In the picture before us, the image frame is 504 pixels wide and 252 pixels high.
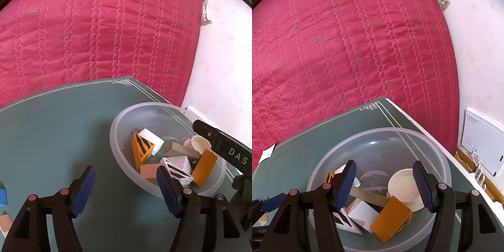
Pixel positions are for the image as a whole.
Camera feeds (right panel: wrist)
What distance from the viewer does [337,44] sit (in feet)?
1.295

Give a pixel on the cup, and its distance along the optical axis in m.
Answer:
[402,186], 0.137 m

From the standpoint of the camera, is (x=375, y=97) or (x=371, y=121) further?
(x=375, y=97)

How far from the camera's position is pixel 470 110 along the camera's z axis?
1.959 ft

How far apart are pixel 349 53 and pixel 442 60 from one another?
473 mm

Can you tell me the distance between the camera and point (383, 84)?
515 mm

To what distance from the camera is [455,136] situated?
779 mm

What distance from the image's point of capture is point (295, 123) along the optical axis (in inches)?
19.00

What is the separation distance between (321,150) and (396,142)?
21.6cm

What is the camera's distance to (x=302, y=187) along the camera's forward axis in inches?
8.16

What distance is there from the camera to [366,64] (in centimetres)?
46.1

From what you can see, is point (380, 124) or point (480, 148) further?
point (480, 148)

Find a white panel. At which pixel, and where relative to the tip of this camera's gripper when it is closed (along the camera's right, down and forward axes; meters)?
(486, 143), offset (0.662, 0.058, 0.380)

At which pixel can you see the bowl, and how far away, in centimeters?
(379, 131), 24.0 centimeters

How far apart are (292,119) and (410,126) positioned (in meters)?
0.530

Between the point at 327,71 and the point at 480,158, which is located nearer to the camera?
the point at 327,71

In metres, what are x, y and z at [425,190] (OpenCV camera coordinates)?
(0.034, 0.047, 0.072)

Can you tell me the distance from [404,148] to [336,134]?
0.230 meters

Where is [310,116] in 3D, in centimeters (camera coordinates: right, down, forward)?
(-31.4, -4.6, 49.4)

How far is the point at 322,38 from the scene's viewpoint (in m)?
0.365
